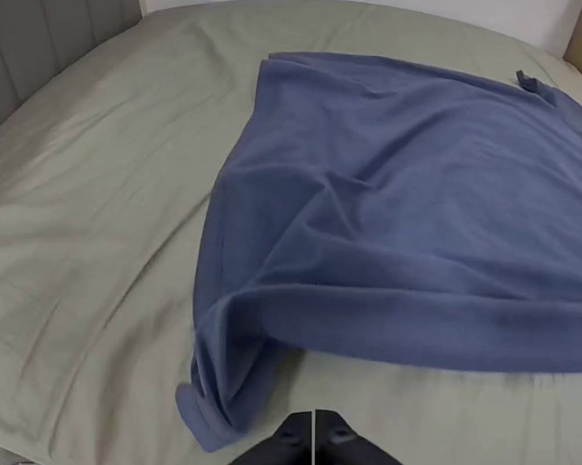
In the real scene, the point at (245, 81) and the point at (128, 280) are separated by 12.3 inches, point to point.
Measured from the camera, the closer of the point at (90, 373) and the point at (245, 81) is the point at (90, 373).
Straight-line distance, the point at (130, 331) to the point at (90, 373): 1.4 inches.
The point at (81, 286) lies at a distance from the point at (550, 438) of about 12.9 inches.
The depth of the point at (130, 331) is 7.0 inches.
